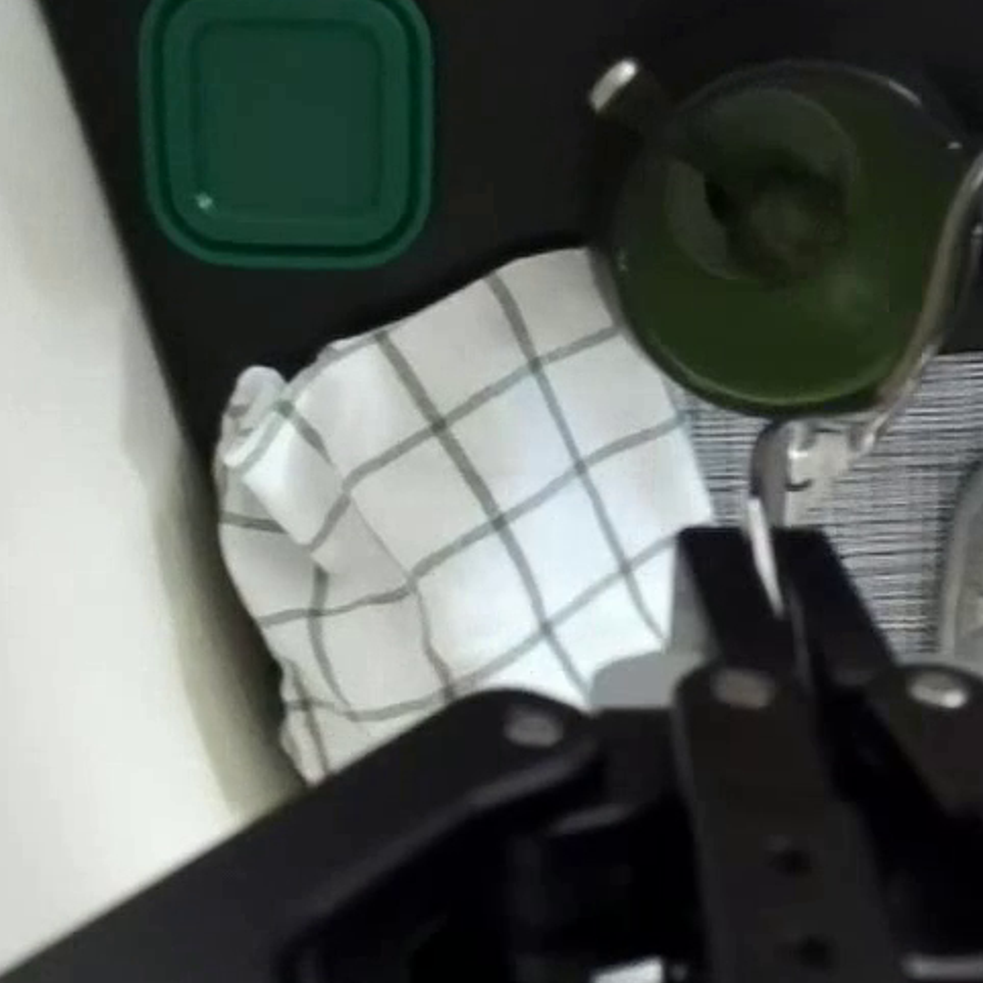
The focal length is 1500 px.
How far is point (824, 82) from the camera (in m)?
0.350
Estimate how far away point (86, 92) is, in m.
0.472
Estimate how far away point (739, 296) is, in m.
0.374
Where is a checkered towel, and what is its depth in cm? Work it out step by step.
Pixel: (459, 486)
Endpoints: (235, 584), (687, 437)
Size in the image = sqrt((687 - 235)^2 + (584 - 437)^2) = 475 px
Real size ≈ 15.1 cm
Distance from the camera = focal length * real size / size in the image = 1500 * 15.1 / 475 = 47.7 cm
